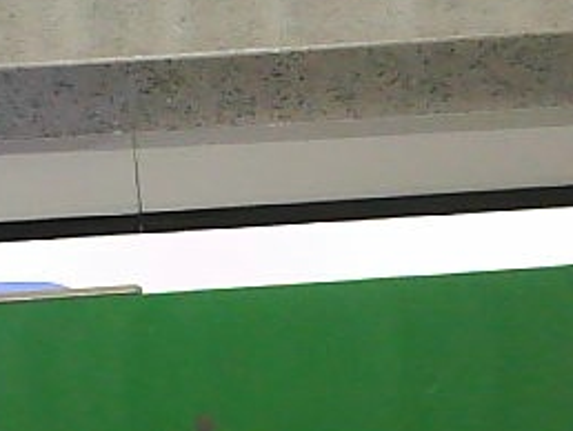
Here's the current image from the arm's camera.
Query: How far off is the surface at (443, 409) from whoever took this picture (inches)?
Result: Depth: 12.1 in.
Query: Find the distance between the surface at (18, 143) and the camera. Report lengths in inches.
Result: 21.3 in or so.
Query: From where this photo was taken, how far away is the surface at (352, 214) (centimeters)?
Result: I'd say 57.0 cm.
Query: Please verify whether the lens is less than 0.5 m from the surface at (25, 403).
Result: yes
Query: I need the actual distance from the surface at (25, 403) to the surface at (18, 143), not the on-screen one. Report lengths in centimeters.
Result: It comes to 24.9 cm.
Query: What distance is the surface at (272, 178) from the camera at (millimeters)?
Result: It's 568 mm away.
